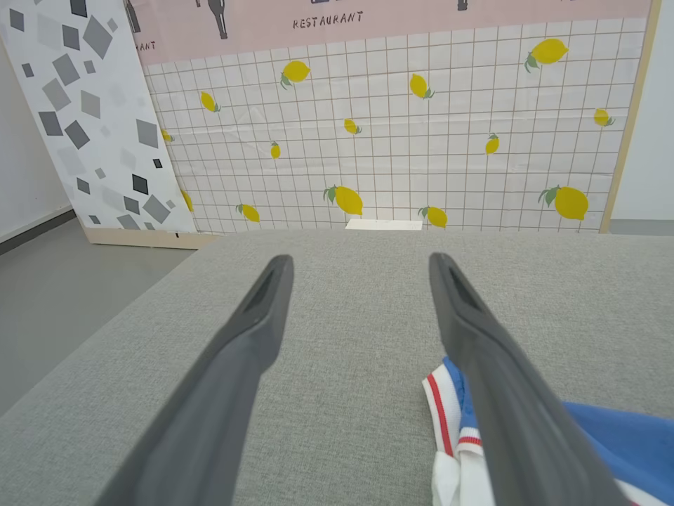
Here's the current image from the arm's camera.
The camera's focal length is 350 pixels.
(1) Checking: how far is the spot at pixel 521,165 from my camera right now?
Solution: Approximately 84.9 cm.
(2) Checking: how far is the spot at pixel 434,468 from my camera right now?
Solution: Approximately 19.3 cm.
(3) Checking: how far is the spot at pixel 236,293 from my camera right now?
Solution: Approximately 39.3 cm.
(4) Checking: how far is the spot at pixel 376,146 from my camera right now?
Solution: Approximately 92.4 cm.
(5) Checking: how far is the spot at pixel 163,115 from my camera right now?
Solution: Approximately 105.2 cm.
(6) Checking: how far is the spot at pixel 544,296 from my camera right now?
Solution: Approximately 31.4 cm.
